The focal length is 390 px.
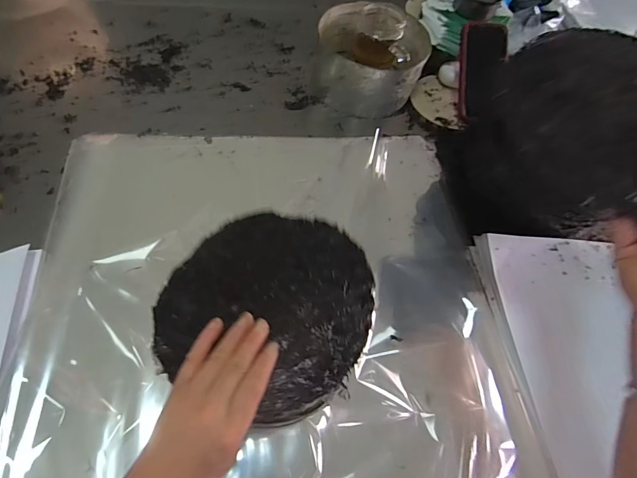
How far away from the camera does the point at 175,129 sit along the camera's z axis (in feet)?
1.967

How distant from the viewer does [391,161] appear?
24.56 inches

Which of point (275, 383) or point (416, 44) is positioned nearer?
point (275, 383)

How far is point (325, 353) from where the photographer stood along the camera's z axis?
31.0 cm

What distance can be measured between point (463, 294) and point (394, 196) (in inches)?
6.38

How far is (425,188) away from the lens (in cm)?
61.1

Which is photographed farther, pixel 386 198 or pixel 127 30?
pixel 127 30

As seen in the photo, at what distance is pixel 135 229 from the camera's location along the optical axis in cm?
48.0

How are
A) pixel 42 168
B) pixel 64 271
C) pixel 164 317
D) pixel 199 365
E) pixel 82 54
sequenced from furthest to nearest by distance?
pixel 82 54 > pixel 42 168 > pixel 64 271 > pixel 164 317 > pixel 199 365

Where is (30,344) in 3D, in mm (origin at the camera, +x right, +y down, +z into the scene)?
(-313, 115, 386)

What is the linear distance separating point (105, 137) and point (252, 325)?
1.379 ft

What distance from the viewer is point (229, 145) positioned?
1.913ft

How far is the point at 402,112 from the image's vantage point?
71.9 centimetres

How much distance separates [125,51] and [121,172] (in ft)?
1.028

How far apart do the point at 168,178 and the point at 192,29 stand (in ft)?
1.256

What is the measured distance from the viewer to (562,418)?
18.16 inches

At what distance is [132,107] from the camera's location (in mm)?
606

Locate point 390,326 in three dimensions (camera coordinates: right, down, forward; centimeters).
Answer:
(8.4, 10.6, 49.6)

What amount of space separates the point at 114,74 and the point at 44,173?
23.3cm

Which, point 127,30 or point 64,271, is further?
point 127,30

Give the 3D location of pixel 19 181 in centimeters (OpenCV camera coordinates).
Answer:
(-42.6, -8.2, 50.1)

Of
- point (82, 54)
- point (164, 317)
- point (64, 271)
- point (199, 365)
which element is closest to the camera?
point (199, 365)

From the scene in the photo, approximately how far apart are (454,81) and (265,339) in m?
0.627
